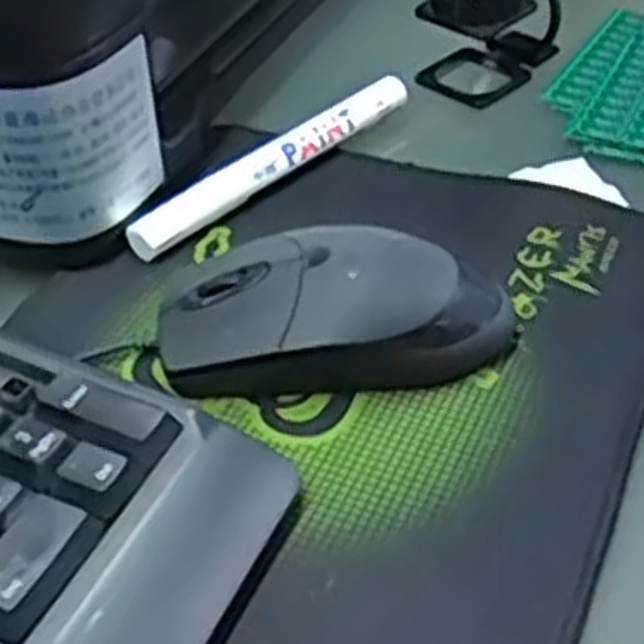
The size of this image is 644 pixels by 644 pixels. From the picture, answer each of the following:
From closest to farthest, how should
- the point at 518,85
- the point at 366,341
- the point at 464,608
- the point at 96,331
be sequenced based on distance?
the point at 464,608
the point at 366,341
the point at 96,331
the point at 518,85

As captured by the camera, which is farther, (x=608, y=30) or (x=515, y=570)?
(x=608, y=30)

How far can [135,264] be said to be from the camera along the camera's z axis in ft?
1.32

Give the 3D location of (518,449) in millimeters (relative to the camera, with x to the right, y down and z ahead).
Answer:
(59, 38, 327)

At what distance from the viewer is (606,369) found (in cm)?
35.0

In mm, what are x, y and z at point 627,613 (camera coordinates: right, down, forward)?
(79, 75, 284)

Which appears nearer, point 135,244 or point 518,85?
point 135,244

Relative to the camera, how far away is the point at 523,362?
0.35 m

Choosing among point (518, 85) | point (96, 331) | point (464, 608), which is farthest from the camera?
point (518, 85)

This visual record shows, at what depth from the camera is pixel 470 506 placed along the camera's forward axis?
1.026ft

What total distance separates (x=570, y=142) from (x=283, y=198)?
0.12 metres

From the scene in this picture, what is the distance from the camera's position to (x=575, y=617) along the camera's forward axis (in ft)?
0.93

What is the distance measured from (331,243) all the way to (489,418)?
7.3cm

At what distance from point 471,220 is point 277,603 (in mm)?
181

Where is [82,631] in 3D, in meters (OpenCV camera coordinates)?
(-0.056, 0.072, 0.264)

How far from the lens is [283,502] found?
0.30 metres

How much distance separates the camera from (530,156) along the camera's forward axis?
44.4 centimetres

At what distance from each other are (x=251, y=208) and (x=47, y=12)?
11.5 centimetres

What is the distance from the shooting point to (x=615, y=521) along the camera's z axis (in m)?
0.30

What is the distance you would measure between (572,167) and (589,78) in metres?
0.07

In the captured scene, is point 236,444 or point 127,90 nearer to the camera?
point 236,444

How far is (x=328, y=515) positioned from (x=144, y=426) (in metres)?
0.06

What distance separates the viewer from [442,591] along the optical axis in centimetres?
29.3
